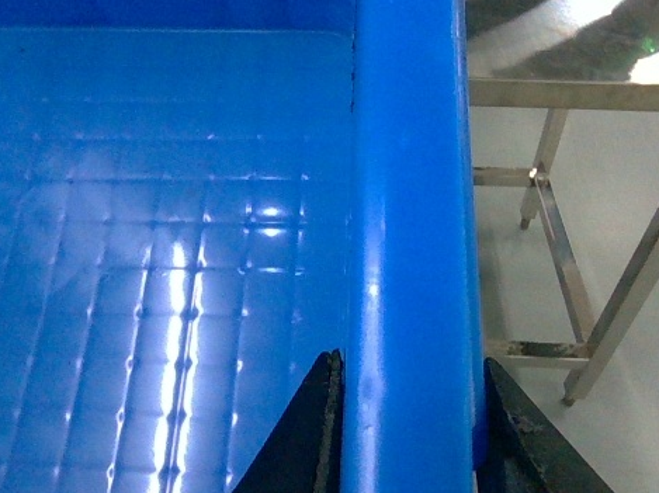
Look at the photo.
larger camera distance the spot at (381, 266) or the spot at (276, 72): The spot at (276, 72).
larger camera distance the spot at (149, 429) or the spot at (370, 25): The spot at (149, 429).
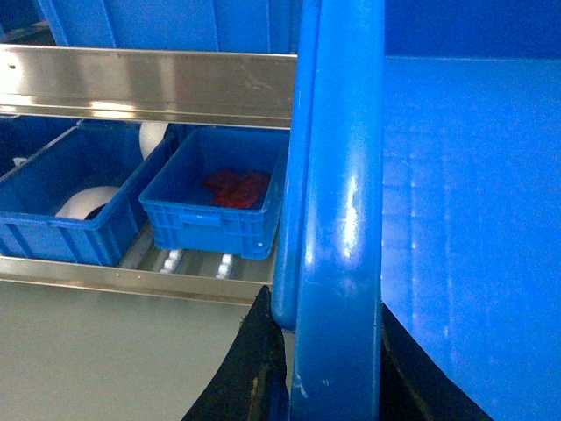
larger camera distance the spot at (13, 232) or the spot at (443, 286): The spot at (13, 232).
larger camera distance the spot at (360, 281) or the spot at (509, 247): The spot at (509, 247).
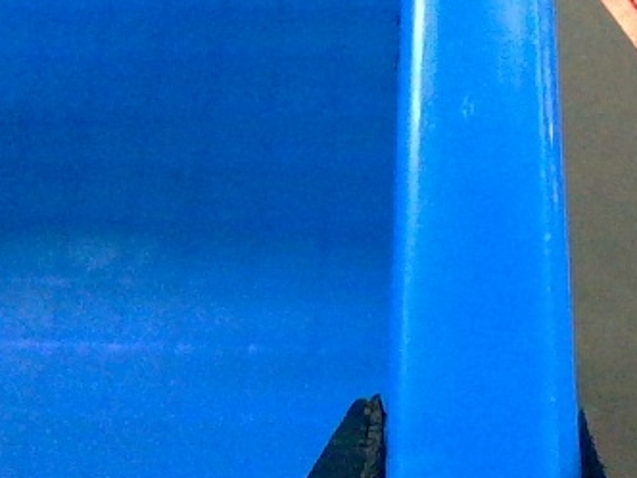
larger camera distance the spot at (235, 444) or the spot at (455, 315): The spot at (235, 444).
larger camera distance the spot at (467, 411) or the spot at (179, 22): The spot at (179, 22).
